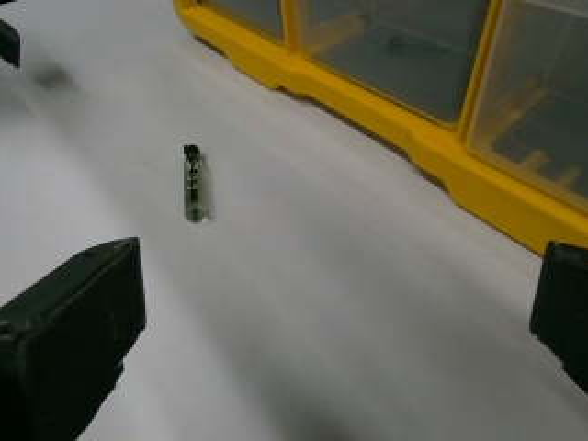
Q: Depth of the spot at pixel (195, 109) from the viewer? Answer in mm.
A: 263 mm.
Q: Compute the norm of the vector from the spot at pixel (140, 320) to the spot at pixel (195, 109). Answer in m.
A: 0.203 m.
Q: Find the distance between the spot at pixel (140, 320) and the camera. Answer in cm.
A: 8.6 cm.
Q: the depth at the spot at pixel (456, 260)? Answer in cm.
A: 16.7 cm.
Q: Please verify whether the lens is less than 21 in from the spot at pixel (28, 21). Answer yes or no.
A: Yes.
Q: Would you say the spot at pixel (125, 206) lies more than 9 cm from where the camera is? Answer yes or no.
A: Yes.
